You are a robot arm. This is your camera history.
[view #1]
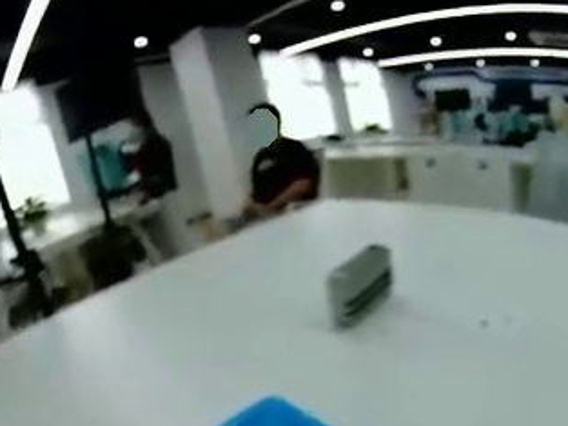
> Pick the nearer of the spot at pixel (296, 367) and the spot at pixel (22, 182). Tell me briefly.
Pretty sure it's the spot at pixel (296, 367).
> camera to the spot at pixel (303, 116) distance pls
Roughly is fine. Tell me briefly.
I'd say 556 cm.
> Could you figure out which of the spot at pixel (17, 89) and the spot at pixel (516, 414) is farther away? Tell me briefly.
The spot at pixel (17, 89) is the farther one.
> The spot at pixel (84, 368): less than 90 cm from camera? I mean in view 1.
Yes
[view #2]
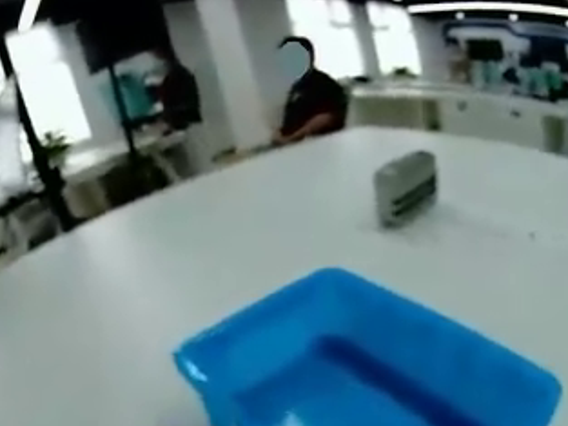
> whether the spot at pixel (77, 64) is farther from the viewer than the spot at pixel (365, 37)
No
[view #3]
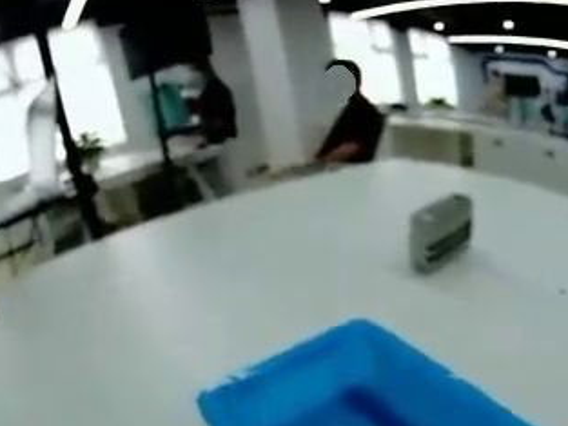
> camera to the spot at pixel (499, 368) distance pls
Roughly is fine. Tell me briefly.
The camera is 25 cm from the spot at pixel (499, 368).
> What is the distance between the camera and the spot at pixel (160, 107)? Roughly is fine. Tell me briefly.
About 177 cm.
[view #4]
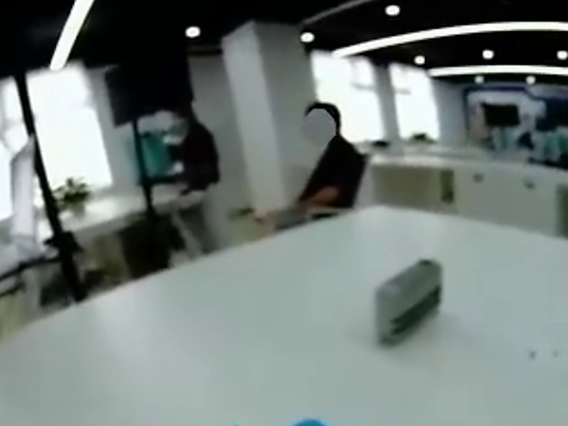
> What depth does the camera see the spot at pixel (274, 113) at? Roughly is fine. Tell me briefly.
Maybe 381 cm.
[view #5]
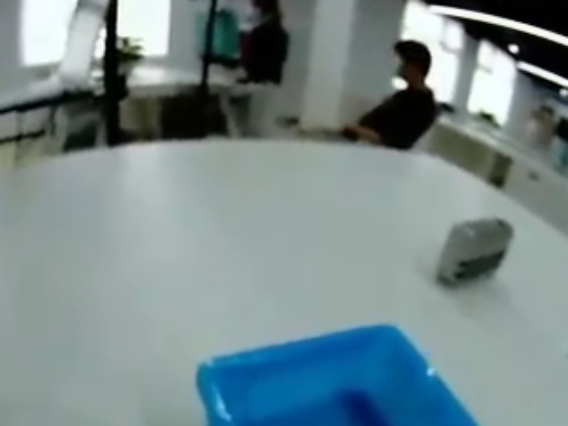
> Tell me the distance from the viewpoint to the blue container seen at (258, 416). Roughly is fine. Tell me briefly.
That's 19 cm.
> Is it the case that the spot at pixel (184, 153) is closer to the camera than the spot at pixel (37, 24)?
Yes
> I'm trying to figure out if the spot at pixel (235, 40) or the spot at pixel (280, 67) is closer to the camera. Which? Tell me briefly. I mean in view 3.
The closer one is the spot at pixel (280, 67).
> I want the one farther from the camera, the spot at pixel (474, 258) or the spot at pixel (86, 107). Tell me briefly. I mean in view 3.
The spot at pixel (86, 107), I'd say.
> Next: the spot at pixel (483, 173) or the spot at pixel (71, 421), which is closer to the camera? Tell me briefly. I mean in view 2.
Going with the spot at pixel (71, 421).
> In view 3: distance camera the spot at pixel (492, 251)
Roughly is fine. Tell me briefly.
The spot at pixel (492, 251) sits about 47 cm away.
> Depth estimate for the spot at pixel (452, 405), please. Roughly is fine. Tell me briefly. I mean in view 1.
28 cm or so.
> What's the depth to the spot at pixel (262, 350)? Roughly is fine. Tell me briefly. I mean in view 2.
Roughly 23 cm from the viewpoint.
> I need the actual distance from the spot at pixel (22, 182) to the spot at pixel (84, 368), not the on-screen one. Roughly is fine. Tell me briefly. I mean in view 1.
Best guess: 384 cm.
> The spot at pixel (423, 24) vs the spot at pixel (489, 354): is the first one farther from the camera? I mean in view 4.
Yes
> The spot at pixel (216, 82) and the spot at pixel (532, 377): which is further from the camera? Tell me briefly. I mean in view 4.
The spot at pixel (216, 82), it's more distant.
